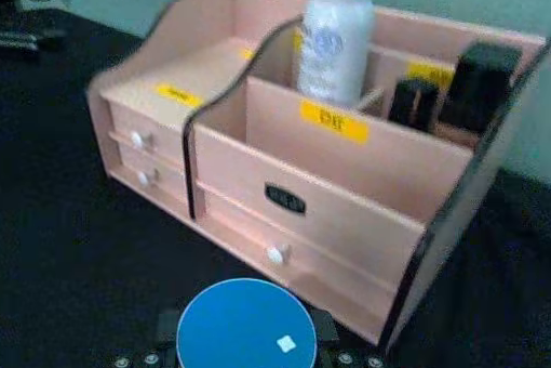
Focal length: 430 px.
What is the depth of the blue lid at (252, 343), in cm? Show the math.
True size: about 4.5 cm
Edge pixels: (177, 343), (316, 343)
Apparent size = 316 - 177 = 139 px
Distance from the camera = focal length * true size / apparent size = 430 * 4.5 / 139 = 13.9 cm
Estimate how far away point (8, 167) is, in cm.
41.4
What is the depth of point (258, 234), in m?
0.306
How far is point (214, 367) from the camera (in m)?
0.132
